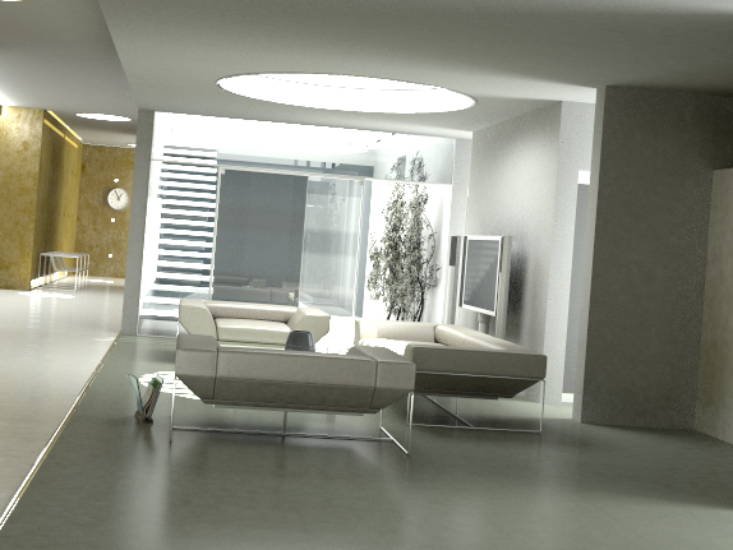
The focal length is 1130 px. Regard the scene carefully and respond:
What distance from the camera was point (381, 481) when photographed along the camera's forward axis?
6.21m

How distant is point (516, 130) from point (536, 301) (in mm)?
1980

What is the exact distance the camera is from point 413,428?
816 cm

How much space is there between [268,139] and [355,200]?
130 centimetres

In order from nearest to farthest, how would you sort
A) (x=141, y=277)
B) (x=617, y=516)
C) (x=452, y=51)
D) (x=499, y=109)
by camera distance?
(x=617, y=516), (x=452, y=51), (x=499, y=109), (x=141, y=277)

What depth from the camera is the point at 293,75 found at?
11.6 metres

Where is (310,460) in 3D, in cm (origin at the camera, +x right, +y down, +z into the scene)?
(-33, 108, 665)

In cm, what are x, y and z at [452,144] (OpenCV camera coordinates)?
(107, -162, 1403)

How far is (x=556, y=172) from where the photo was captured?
33.3 feet

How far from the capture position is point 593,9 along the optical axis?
6392 mm

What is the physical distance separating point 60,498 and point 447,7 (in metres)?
3.49

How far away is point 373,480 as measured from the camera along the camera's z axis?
6.22 meters

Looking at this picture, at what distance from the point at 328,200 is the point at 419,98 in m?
2.51

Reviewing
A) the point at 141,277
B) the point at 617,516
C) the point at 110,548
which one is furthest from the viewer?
the point at 141,277

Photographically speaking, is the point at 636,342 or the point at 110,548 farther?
the point at 636,342

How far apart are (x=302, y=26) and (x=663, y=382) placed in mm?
4167

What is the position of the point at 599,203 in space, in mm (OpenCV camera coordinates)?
(1856, -573, 9107)

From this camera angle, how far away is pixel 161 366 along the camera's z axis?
34.6 feet

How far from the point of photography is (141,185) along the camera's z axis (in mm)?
13447

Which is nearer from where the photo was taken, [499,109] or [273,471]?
[273,471]

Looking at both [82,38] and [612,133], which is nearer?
[612,133]

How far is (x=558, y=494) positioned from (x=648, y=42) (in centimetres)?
294

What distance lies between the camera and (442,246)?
1435 cm
